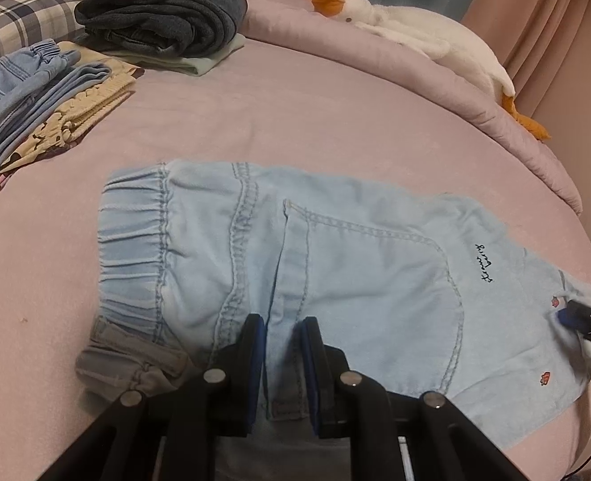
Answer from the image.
the elastic waistband at column 132, row 242/the back pocket at column 373, row 287 farther from lens: the back pocket
the point at column 133, row 296 range from camera: 10 centimetres
the pink bedspread at column 328, row 111 depth: 27 centimetres
depth margin the point at column 517, row 259 over the point at column 396, row 204: 3 centimetres
